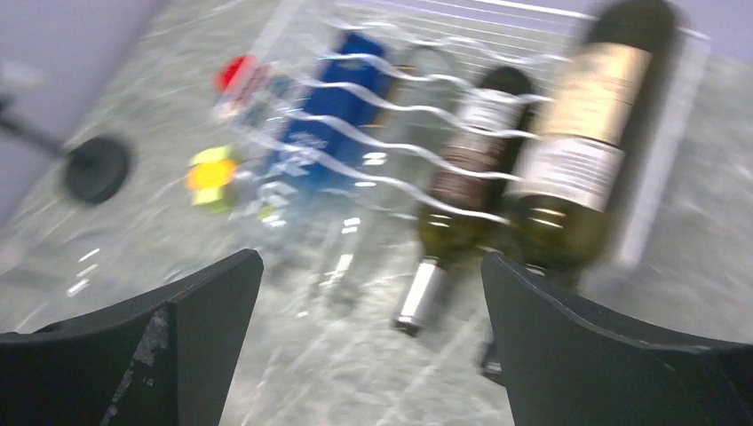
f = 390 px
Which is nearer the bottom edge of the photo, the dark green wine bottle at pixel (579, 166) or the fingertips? The fingertips are nearer the bottom of the photo than the dark green wine bottle at pixel (579, 166).
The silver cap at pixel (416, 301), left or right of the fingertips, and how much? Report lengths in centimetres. 3.7 cm to the right.
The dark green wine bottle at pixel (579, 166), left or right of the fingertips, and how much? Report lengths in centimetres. 13.1 cm to the right.
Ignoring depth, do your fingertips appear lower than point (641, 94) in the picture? Yes.
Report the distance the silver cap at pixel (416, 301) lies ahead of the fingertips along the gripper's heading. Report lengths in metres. Around 0.088 m to go.
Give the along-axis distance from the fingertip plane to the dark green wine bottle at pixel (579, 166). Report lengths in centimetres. That'd be 10.0 cm.
